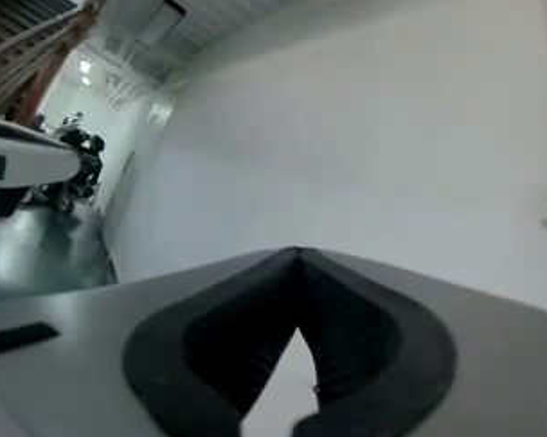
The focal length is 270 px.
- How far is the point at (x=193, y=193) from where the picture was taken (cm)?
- The depth is 173.5 cm.
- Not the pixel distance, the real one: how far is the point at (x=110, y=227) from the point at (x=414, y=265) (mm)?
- ~3364 mm
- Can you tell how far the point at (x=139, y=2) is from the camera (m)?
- It's about 2.198 m away.
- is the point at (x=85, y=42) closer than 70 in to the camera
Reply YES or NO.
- NO
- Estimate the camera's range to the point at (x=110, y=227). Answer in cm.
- Around 315.0 cm.
